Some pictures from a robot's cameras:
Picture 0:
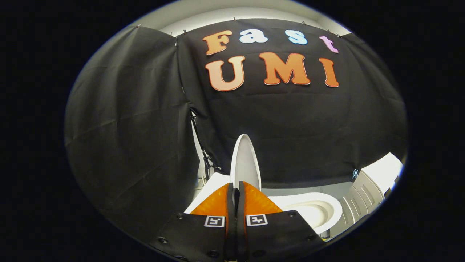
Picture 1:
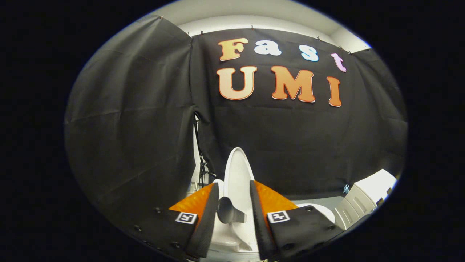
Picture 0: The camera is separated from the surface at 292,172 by 113.6 cm.
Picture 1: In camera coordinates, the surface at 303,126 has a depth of 92.4 cm.
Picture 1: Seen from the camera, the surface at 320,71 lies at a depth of 75.4 cm.
